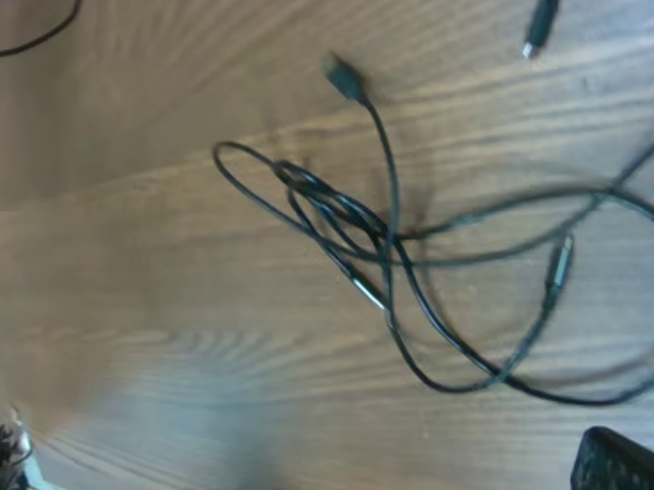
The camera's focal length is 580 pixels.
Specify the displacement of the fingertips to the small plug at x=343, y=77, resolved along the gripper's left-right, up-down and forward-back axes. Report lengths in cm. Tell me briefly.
3 centimeters right, 1 centimeter up and 32 centimeters forward from the fingertips.
